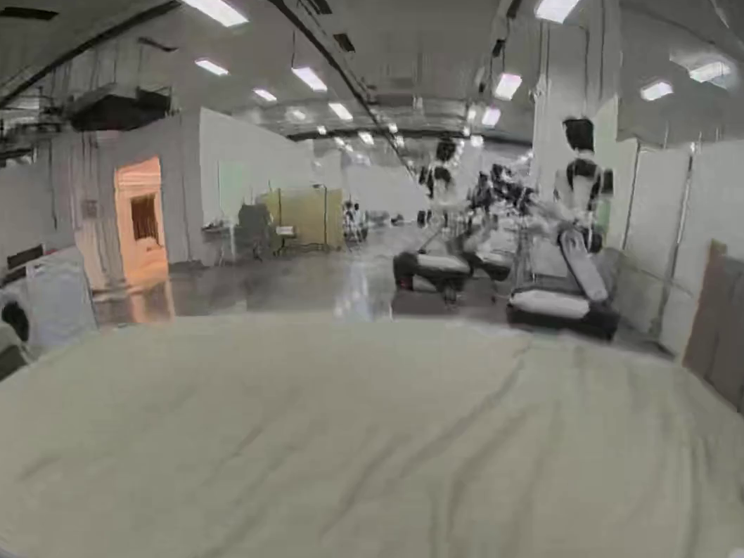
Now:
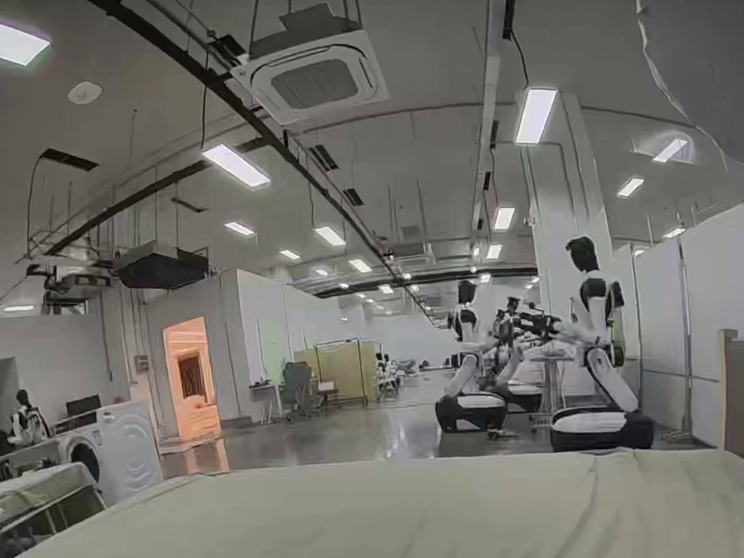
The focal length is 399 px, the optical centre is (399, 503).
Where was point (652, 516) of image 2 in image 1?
[572, 419]
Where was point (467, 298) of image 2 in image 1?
[446, 155]
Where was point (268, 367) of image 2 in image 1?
[224, 209]
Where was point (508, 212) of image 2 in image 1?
[513, 81]
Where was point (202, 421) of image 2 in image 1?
[150, 264]
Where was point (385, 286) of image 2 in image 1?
[366, 135]
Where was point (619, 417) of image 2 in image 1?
[583, 304]
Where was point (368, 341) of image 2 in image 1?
[338, 189]
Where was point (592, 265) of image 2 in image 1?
[586, 146]
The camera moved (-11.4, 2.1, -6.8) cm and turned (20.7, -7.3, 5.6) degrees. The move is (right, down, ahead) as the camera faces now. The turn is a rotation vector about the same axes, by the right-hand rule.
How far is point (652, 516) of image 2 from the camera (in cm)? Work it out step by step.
Same point in image 1: (572, 419)
Lens distortion: too large to triangulate
Estimated depth ~ 61.6 cm
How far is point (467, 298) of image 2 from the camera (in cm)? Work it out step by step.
Same point in image 1: (446, 155)
Lens distortion: too large to triangulate
Estimated depth ~ 363.8 cm
